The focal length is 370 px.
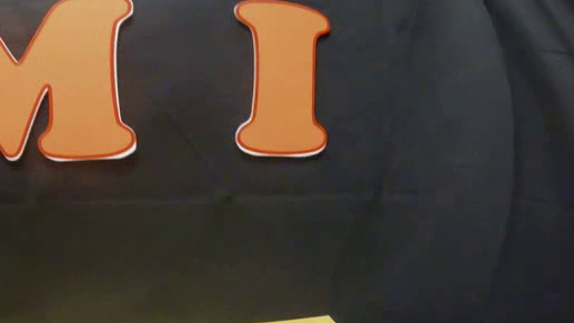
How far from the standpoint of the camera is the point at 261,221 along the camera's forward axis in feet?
1.95

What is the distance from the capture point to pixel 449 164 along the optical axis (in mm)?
660

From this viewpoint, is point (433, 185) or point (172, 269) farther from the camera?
point (433, 185)

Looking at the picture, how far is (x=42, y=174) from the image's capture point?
0.44 meters

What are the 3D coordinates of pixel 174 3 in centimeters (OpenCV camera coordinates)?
(-14.4, -29.0, 49.8)

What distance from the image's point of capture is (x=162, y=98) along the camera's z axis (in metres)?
0.50

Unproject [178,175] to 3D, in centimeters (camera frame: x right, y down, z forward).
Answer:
(-16.6, 2.4, 52.9)

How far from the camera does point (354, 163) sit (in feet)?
2.15

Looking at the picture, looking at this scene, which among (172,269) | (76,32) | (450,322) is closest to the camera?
(76,32)

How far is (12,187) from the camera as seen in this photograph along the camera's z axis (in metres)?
0.42

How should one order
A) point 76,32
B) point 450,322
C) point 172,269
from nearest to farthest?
1. point 76,32
2. point 172,269
3. point 450,322

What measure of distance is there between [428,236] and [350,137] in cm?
26.9

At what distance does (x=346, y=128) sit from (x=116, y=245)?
0.46 m

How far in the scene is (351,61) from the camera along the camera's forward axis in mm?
636

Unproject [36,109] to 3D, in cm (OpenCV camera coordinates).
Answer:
(-34.9, -10.8, 42.4)

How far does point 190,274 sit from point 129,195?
0.625 feet

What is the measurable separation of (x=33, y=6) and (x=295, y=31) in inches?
16.47

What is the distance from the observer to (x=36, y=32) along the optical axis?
41.1 centimetres

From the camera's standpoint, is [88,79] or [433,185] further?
[433,185]

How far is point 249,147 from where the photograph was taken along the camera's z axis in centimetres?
56.9

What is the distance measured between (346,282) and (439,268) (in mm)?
201

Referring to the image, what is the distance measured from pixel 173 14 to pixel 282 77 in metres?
0.20
